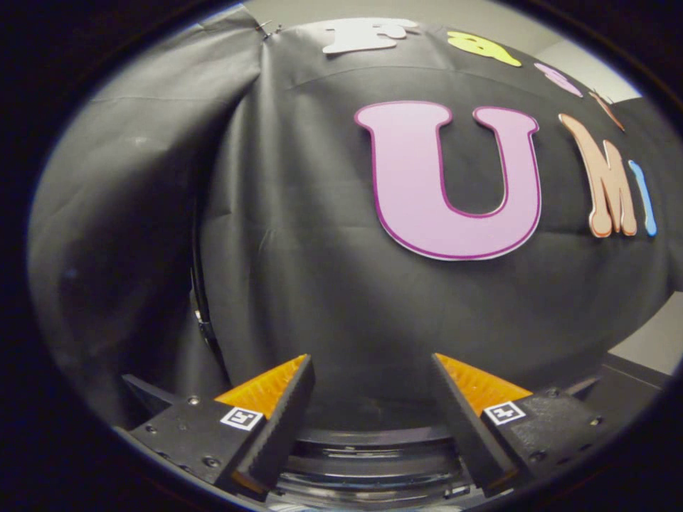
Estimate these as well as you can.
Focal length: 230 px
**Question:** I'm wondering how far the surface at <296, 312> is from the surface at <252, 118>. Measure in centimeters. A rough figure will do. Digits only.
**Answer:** 37

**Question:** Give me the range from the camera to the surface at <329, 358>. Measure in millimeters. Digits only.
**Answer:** 313

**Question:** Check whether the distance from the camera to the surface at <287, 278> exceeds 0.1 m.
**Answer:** yes

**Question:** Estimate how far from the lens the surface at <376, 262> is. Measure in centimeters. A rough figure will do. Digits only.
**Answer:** 30

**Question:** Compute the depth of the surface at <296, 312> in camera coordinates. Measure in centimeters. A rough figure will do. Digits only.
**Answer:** 32

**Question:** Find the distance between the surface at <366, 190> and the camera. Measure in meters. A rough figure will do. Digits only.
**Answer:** 0.30

